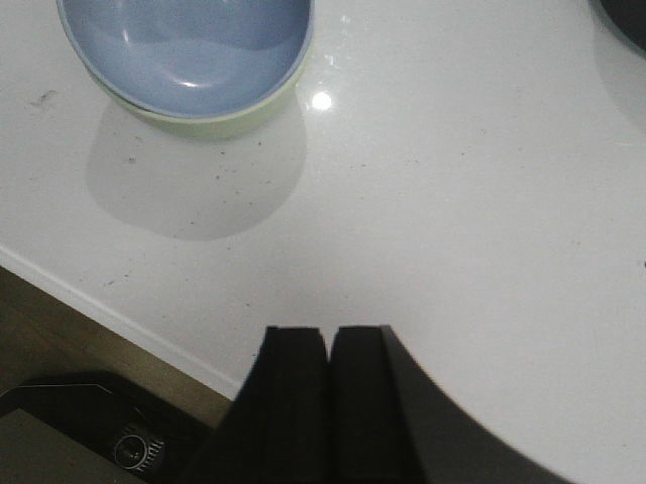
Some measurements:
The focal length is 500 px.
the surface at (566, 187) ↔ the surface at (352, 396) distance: 29.3 centimetres
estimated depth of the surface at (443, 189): 32.3 centimetres
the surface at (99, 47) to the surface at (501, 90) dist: 26.0 centimetres
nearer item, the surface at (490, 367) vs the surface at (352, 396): the surface at (352, 396)
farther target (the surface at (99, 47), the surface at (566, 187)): the surface at (566, 187)
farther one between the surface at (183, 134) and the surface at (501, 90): the surface at (501, 90)
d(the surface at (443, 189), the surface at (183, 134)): 16.6 centimetres
